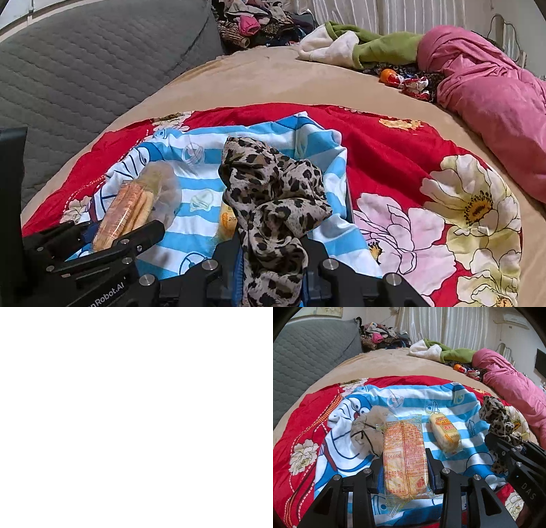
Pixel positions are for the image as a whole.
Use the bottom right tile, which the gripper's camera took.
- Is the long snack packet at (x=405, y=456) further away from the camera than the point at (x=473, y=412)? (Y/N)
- N
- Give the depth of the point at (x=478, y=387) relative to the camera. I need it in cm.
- 42.2cm
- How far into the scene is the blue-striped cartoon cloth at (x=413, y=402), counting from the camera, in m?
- 0.228m
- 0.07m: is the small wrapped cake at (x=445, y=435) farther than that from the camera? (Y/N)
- Y
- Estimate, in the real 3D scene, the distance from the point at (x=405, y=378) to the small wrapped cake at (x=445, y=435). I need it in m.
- 0.225m
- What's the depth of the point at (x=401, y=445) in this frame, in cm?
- 9.4cm
